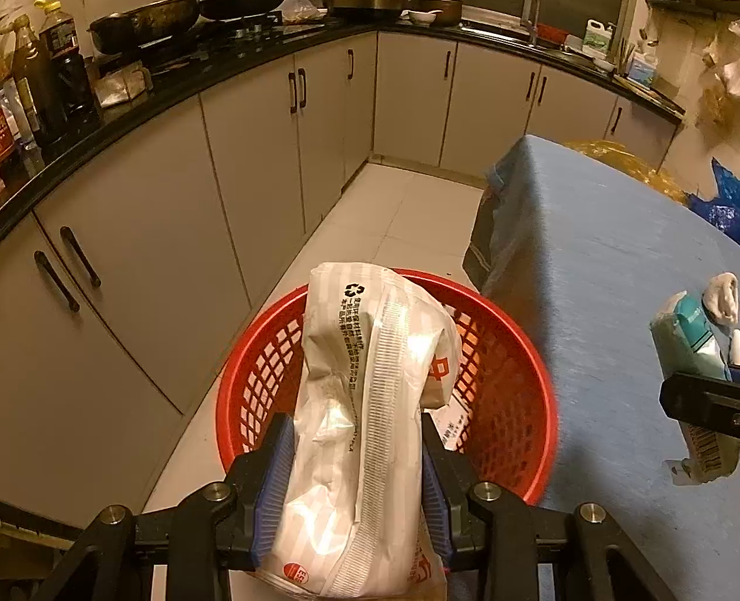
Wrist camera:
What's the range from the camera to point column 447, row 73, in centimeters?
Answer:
136.0 cm.
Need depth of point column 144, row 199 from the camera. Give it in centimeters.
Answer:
53.2 cm.
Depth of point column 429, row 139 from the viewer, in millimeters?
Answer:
1643 mm.
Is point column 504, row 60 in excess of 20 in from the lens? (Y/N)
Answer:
Y.
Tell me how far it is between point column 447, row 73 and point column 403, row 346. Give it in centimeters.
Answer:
166.7 cm.
